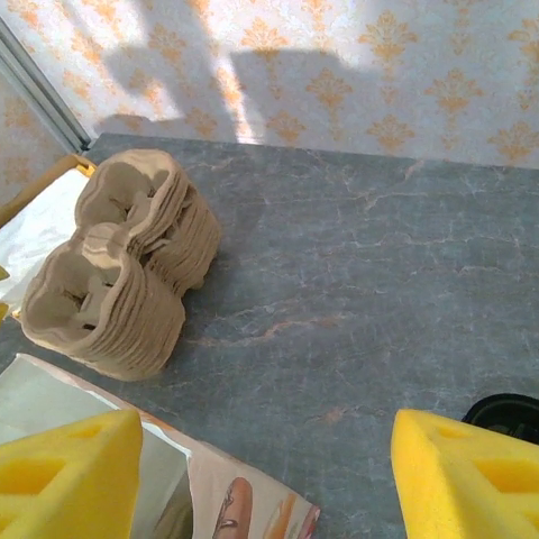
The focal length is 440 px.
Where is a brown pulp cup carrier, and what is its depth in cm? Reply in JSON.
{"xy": [135, 188], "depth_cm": 47.7}
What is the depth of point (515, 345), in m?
0.41
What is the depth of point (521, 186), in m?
0.50
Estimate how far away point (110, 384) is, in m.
0.50
